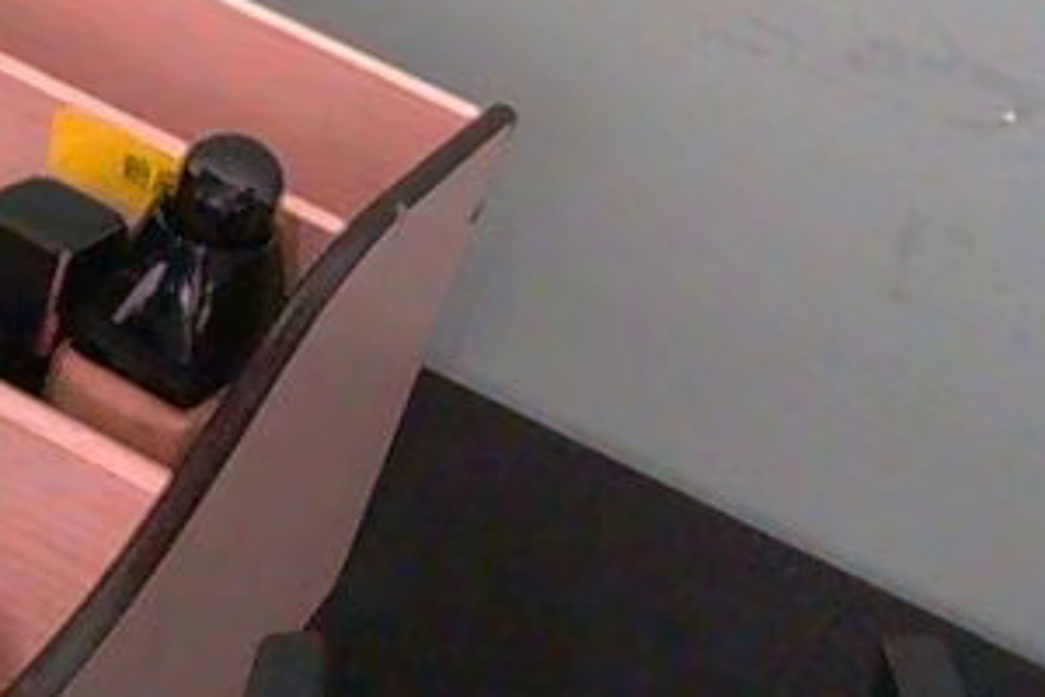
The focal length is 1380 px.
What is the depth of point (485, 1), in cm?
41.7
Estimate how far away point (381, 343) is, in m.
0.272
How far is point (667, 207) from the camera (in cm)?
42.5
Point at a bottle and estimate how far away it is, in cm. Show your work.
Pixel: (186, 308)
Endpoints: (132, 380), (279, 164)
Apparent size = √((279 - 132)² + (380 - 164)²) = 261 px
Physical size ≈ 4.2 cm
Distance from the camera = focal length × physical size / apparent size = 1380 × 4.2 / 261 = 22.2 cm
